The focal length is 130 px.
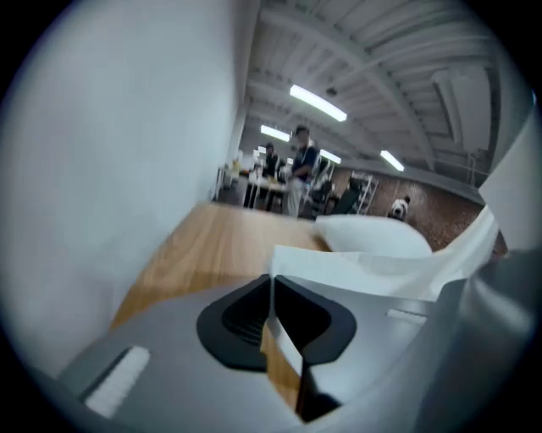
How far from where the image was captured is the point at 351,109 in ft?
7.643

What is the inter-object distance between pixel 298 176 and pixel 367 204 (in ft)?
15.182

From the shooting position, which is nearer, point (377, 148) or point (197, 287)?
point (197, 287)

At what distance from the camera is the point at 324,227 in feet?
1.521

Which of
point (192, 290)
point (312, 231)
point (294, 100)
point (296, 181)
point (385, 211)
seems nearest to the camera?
point (192, 290)

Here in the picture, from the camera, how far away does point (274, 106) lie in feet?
11.777

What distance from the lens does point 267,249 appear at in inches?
14.15

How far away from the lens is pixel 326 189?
4.186 m

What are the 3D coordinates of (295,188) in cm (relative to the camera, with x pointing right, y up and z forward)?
(41.9, 42.2, 202.2)

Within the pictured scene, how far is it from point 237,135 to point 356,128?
3.574m

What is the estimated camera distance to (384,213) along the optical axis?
13.221ft

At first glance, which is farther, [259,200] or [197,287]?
[259,200]

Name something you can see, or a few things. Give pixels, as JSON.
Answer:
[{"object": "pillow", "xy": [373, 238]}]

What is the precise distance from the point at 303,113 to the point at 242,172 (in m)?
3.584

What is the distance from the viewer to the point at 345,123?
282.3 centimetres

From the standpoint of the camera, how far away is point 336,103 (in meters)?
2.361

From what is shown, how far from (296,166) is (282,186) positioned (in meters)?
0.410

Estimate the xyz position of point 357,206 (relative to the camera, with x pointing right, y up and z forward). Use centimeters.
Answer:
(375.0, 31.6, 484.0)
